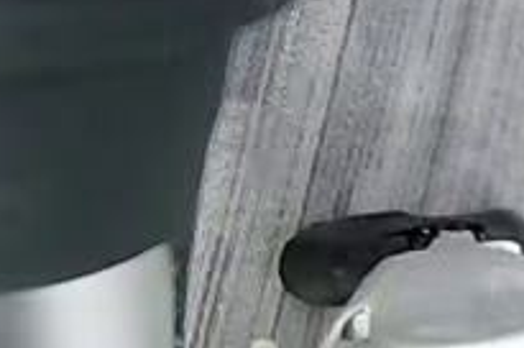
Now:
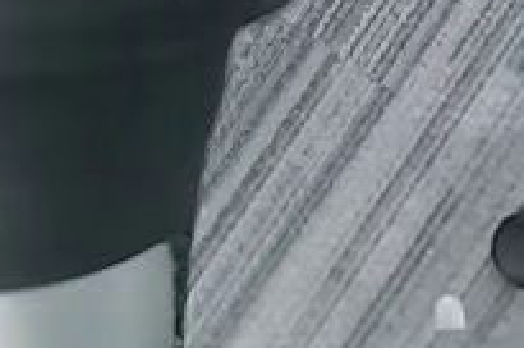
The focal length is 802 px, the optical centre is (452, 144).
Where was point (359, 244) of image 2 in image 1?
hidden
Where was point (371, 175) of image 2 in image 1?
hidden
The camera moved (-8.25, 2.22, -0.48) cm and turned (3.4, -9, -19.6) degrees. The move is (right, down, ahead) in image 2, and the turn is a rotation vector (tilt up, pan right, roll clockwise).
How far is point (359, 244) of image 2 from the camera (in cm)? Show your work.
Same point in image 1: hidden, so can't triangulate
Estimated depth ~ 56.3 cm
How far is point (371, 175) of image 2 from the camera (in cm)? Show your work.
Same point in image 1: hidden, so can't triangulate
Estimated depth ~ 56.6 cm
